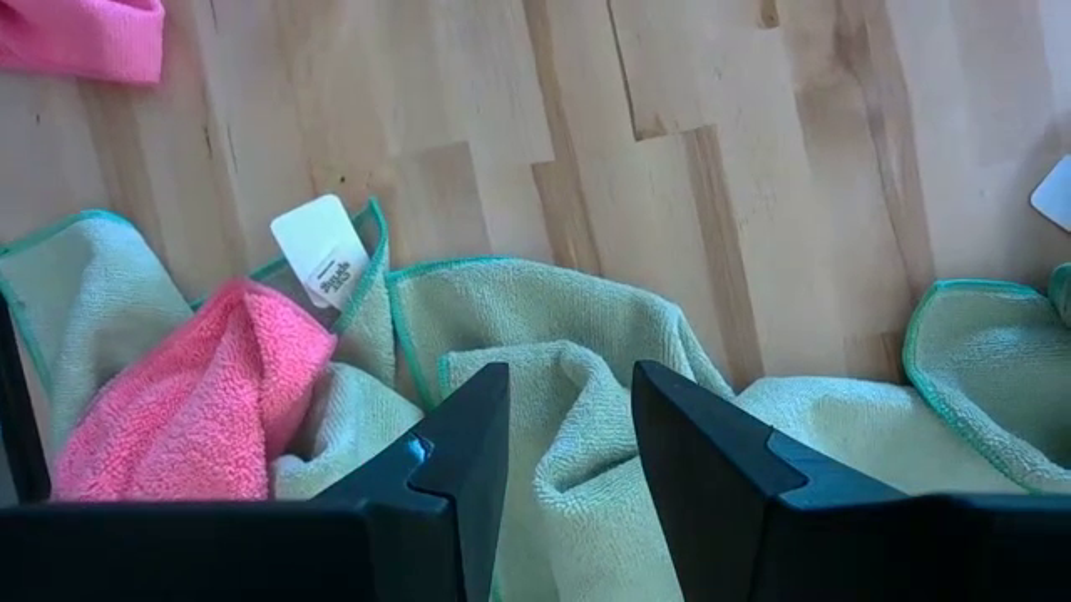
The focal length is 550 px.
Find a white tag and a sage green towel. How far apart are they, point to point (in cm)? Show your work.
White tag: at (322, 248), depth: about 27.3 cm
Sage green towel: at (569, 360), depth: about 27.0 cm
Offset in the image plane: about 13.6 cm
Depth offset = 27.3 - 27.0 = 0.3 cm
Distance = sqrt(offset in the image plane^2 + depth offset^2) = sqrt(13.6^2 + 0.3^2) = 13.6 cm
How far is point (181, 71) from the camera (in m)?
0.300
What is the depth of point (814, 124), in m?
0.290
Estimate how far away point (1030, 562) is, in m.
0.035
